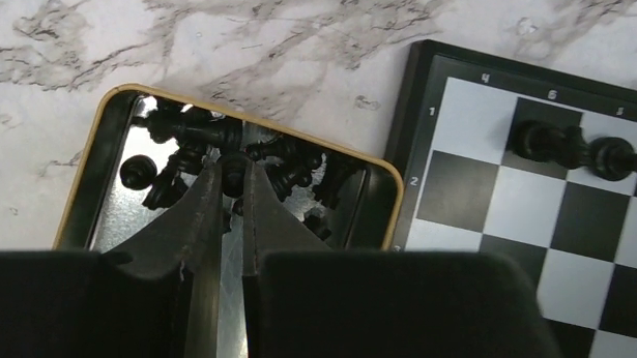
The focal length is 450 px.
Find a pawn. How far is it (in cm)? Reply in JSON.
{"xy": [339, 168], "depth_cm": 20.1}
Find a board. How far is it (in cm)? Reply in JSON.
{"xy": [592, 232], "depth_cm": 20.1}
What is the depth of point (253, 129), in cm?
20.1
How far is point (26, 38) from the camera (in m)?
0.206
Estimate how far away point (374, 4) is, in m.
0.211
